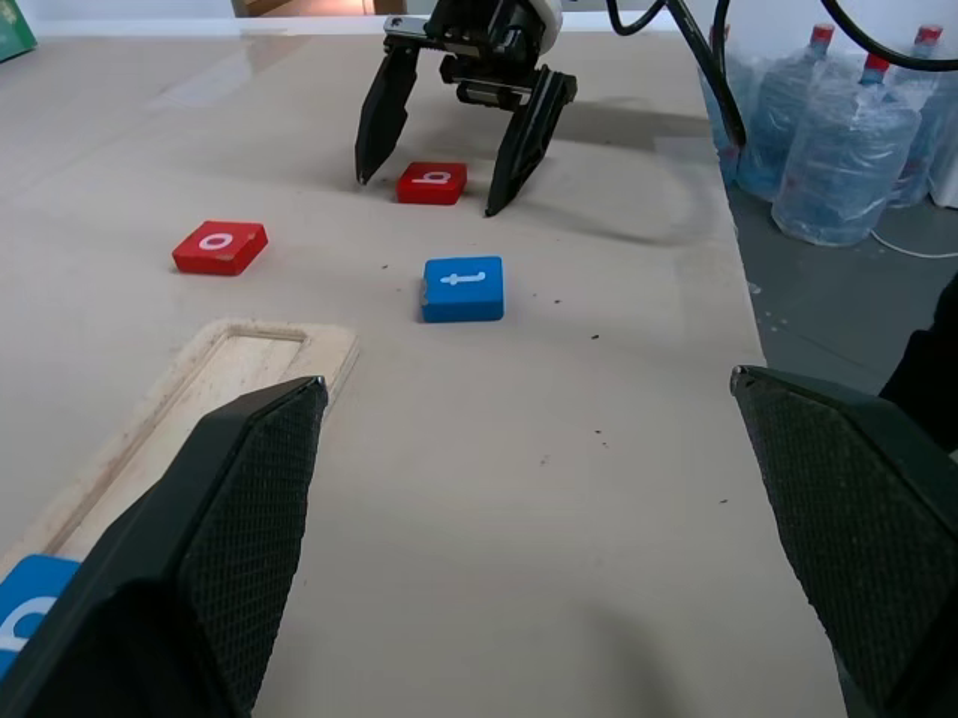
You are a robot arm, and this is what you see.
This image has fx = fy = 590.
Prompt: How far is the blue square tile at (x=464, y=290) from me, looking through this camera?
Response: 8.8 in

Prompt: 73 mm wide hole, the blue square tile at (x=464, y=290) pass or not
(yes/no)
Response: yes

